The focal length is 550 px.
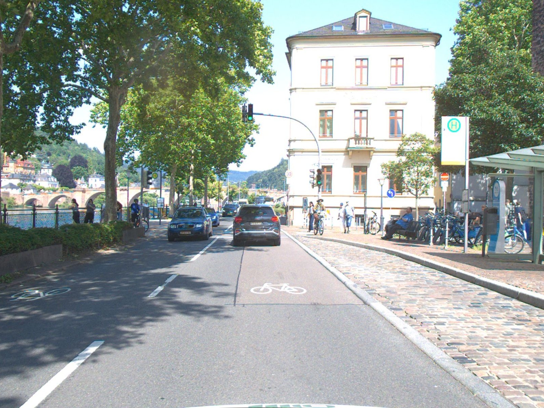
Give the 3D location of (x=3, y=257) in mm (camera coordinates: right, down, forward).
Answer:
(-5862, 1120, 11918)

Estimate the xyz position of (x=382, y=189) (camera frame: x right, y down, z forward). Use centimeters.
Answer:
(849, -102, 4239)

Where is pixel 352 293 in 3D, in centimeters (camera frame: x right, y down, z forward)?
(138, 146, 942)

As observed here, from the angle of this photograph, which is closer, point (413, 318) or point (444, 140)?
point (413, 318)

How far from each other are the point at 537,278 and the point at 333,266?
15.2ft

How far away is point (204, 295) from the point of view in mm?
9272

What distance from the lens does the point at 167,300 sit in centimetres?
879

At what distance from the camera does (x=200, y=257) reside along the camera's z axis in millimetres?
15704

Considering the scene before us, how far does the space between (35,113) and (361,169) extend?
25073mm

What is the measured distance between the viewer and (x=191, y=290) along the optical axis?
993cm

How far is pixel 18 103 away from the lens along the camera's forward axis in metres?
24.3

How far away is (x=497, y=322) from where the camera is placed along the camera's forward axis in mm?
7014

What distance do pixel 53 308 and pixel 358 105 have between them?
120 ft

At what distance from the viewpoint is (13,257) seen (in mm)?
12387

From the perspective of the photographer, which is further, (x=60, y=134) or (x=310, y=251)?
(x=60, y=134)

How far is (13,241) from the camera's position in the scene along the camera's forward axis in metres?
12.4

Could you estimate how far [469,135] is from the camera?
56.5 feet

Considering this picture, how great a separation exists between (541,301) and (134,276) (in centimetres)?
795

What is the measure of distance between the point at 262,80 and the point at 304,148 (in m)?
20.7

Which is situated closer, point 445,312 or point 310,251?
point 445,312

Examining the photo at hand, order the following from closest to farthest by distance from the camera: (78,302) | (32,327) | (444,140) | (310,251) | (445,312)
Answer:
(32,327) → (445,312) → (78,302) → (444,140) → (310,251)

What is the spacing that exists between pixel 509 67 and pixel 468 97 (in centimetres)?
146

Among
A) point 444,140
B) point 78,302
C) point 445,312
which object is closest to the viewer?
point 445,312
